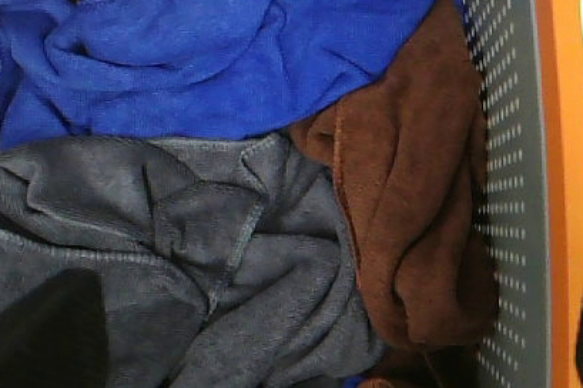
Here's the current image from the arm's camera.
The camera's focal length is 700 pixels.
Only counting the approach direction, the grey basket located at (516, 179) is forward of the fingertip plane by 15.6 cm.
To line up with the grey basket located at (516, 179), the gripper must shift right.
